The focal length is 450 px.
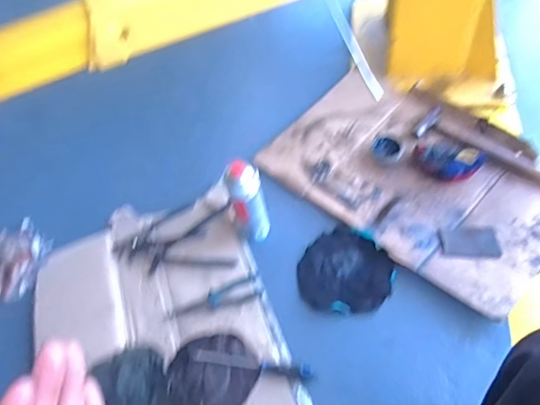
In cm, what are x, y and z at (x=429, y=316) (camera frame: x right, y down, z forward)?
(30.4, 21.7, 84.6)

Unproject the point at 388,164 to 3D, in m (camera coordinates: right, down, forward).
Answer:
(0.282, -0.091, 1.058)

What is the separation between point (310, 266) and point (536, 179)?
1.712 feet

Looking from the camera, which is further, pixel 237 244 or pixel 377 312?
pixel 237 244

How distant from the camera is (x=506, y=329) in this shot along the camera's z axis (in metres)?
0.799

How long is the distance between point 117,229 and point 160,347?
12.45 inches

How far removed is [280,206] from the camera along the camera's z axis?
1027mm

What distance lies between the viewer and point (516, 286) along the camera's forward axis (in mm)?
841

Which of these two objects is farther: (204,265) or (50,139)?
(50,139)

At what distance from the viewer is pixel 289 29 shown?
1.293 m

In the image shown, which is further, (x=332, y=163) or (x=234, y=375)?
(x=332, y=163)

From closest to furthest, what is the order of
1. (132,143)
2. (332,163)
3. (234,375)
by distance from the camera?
(234,375), (332,163), (132,143)

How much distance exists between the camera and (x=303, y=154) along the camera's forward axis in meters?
1.111

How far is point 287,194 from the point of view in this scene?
1.047 m

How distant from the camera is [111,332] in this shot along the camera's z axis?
900 millimetres

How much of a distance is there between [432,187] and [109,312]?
753 mm

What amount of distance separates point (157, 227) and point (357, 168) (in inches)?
19.35

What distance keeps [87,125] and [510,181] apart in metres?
1.096

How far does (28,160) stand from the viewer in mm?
1223

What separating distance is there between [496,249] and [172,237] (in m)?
0.690

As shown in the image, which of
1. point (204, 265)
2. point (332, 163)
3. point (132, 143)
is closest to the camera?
point (204, 265)

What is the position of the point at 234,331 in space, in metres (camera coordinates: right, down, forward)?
(-0.067, 0.248, 0.866)

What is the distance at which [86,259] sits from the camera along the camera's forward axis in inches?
40.22
